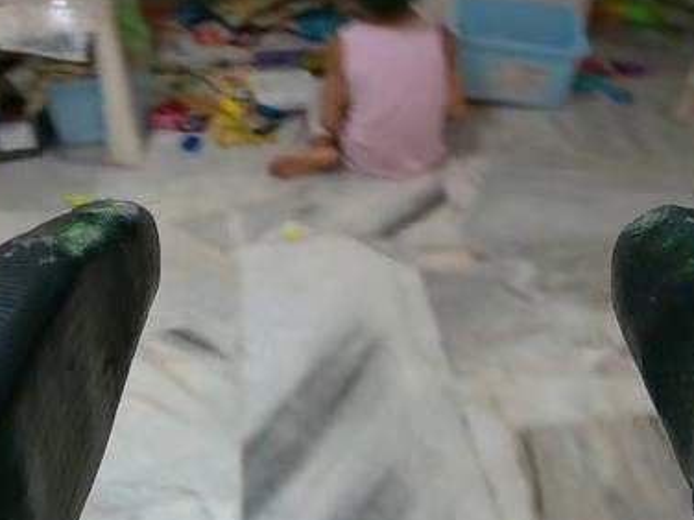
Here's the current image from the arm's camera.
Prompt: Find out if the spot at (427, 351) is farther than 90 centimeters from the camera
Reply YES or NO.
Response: YES.

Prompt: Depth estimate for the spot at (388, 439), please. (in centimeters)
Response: 104.4 centimeters.

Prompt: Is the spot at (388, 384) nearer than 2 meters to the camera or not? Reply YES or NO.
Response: YES.

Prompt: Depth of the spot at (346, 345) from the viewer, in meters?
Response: 1.174 meters.

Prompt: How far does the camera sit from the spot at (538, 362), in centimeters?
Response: 114.7 centimeters.

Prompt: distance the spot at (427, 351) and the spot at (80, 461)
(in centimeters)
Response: 110.2 centimeters.

